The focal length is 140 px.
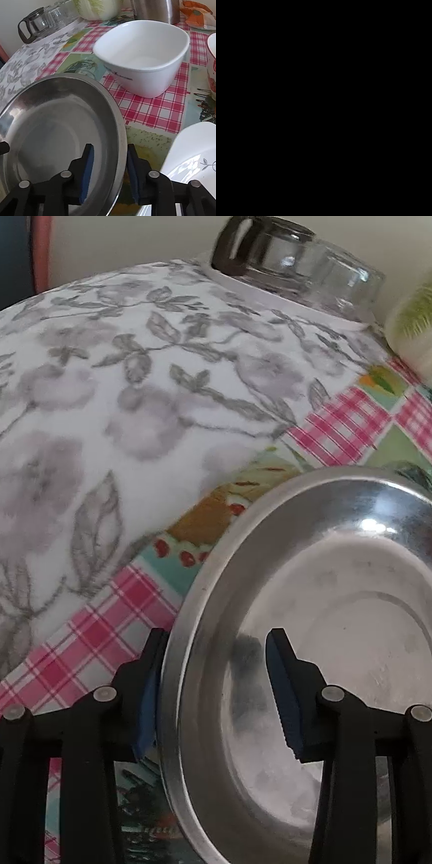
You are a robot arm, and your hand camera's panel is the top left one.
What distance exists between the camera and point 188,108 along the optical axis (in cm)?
14.9

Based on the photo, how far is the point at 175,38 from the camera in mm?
148

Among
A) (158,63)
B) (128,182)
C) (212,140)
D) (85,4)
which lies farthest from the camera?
(85,4)

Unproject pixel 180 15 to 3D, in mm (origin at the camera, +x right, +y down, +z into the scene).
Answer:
(203, -260, 289)

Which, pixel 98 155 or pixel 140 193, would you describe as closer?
pixel 140 193

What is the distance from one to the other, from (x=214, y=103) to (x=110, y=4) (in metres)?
0.338

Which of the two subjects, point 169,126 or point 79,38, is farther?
point 79,38

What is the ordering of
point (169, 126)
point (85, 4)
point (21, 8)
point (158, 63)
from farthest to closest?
1. point (21, 8)
2. point (85, 4)
3. point (158, 63)
4. point (169, 126)

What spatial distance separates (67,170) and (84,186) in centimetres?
1.6

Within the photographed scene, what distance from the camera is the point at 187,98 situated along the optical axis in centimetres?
15.7

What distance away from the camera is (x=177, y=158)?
0.101m

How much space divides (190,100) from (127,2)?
0.432 m

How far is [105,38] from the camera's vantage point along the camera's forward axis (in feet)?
0.566

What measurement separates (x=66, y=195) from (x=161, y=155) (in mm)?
103

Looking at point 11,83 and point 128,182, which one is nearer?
point 128,182

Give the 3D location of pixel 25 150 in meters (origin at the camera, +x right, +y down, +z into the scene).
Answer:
(-0.118, 0.060, 0.170)

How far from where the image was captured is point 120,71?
13.7cm

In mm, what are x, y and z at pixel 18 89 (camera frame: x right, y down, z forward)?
(-211, -45, 281)

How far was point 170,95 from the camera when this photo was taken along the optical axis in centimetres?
16.7

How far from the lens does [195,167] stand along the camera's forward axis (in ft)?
0.331

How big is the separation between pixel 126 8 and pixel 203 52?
0.343 metres

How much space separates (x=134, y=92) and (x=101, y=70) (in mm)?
83

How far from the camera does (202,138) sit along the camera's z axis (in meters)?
0.102
